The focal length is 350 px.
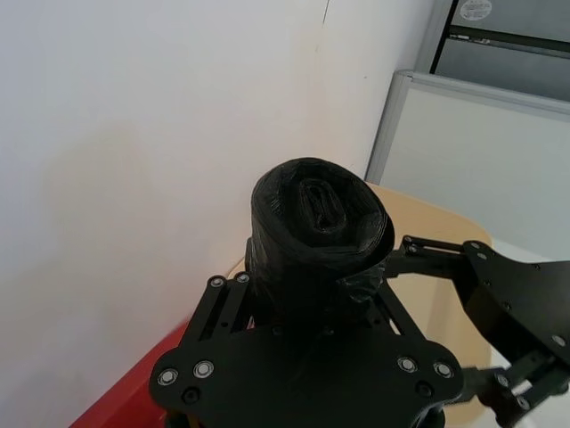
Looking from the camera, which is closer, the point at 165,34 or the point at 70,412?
the point at 165,34

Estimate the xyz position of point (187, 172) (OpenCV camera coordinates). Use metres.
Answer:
(-0.068, -0.030, 0.246)

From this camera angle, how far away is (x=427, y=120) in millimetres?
880

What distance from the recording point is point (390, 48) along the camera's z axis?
0.750 metres

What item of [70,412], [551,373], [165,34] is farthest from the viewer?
[70,412]

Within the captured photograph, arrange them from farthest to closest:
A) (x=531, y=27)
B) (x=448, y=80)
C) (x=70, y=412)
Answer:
1. (x=531, y=27)
2. (x=448, y=80)
3. (x=70, y=412)

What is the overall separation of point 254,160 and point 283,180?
0.220m

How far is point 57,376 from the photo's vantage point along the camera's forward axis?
19.6 cm

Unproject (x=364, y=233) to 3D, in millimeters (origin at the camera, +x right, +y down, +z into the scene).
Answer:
(25, 6, 110)

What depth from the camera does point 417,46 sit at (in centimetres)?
111.0

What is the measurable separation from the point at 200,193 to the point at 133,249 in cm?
7.0

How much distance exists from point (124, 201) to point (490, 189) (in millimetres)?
889

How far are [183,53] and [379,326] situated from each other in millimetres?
184

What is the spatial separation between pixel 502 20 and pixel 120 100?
1222 mm

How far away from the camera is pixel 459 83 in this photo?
837 millimetres

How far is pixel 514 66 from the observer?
1.036m

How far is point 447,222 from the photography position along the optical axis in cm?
53.1

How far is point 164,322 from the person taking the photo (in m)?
0.279

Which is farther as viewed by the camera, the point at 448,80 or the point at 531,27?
the point at 531,27

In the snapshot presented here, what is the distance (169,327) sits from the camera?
0.288 m

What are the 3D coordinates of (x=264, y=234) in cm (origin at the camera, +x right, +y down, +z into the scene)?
(-0.6, 0.6, 10.5)

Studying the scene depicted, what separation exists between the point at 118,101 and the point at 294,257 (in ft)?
0.442
